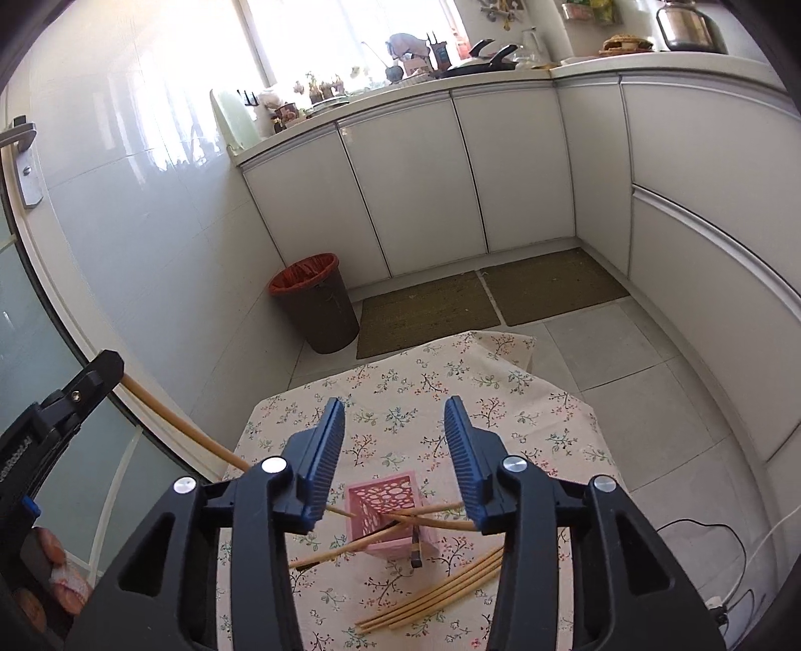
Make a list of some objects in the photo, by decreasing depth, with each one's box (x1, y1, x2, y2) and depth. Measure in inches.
brown floor mat: [357, 271, 500, 359], 45.2 in
brown floor mat: [481, 248, 628, 326], 41.3 in
brown trash can: [268, 253, 359, 354], 37.5 in
floral tablecloth: [217, 332, 620, 651], 19.4 in
pink plastic basket: [345, 471, 439, 559], 12.0 in

